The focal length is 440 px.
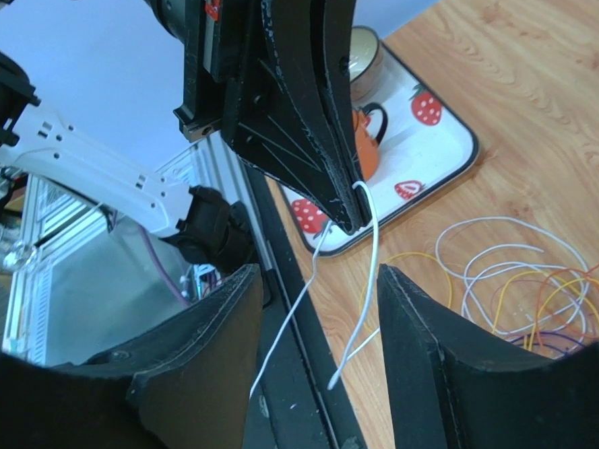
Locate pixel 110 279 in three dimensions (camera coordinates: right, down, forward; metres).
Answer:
(-0.339, 0.100, 0.799)

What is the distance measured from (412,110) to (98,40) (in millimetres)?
494

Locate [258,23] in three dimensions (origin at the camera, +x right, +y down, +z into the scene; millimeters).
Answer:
(-16, -78, 169)

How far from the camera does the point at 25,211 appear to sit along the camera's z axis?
108.0 centimetres

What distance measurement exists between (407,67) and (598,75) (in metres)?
0.26

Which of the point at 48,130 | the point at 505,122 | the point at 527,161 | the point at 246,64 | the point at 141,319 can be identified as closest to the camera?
the point at 246,64

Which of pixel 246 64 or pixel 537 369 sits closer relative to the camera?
pixel 537 369

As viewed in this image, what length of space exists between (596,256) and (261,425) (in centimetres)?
41.3

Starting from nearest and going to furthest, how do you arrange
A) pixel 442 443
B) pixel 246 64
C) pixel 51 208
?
pixel 442 443 < pixel 246 64 < pixel 51 208

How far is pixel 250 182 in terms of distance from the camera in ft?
2.44

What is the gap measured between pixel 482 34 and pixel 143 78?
553 millimetres

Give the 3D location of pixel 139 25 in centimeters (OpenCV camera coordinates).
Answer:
(-24.8, -31.1, 68.2)

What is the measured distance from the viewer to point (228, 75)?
18.7 cm

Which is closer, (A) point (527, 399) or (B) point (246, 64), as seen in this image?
(A) point (527, 399)

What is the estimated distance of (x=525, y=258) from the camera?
0.46 m

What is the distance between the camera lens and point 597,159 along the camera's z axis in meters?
0.47

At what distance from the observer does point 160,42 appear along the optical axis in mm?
714

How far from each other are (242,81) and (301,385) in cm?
41.8

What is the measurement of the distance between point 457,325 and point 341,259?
1.612 feet

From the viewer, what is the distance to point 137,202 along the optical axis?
0.49m

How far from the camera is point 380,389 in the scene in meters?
0.47

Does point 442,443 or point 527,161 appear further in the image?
point 527,161

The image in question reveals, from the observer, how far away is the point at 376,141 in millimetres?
613
